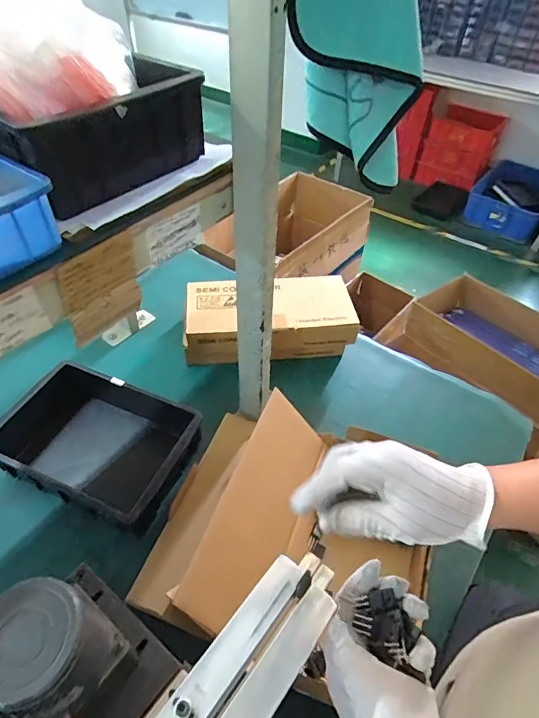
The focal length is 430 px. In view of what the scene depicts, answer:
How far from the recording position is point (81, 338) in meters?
0.44

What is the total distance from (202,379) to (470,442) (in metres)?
0.55

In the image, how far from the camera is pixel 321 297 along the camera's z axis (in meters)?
0.87

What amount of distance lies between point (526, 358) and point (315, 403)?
89.1 cm

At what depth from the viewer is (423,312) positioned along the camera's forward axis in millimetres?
1260

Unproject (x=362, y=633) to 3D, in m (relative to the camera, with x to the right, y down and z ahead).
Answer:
(0.080, 0.235, 0.368)

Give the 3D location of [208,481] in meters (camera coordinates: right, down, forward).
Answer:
(-0.097, 0.194, 0.683)

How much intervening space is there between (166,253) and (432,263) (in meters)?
2.43

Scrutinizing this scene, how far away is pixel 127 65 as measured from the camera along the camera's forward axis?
43.6 centimetres

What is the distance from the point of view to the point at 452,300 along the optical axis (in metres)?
1.32

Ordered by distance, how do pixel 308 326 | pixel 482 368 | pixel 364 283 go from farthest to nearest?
1. pixel 364 283
2. pixel 482 368
3. pixel 308 326

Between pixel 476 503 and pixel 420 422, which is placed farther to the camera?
pixel 420 422

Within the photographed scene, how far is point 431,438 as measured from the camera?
2.801ft

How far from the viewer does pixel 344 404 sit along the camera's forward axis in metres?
0.87

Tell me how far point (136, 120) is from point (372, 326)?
154.7cm

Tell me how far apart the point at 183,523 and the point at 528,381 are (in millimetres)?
900

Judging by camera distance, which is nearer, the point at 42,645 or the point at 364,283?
the point at 42,645

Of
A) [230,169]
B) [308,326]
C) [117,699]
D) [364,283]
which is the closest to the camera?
[117,699]

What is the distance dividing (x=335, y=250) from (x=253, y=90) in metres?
1.16

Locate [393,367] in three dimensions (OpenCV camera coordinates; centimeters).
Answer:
(26.2, 1.8, 90.9)

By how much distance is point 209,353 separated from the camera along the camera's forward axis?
0.84 m

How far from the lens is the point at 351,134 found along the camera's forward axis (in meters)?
0.38

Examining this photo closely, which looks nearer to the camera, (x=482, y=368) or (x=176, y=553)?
(x=176, y=553)
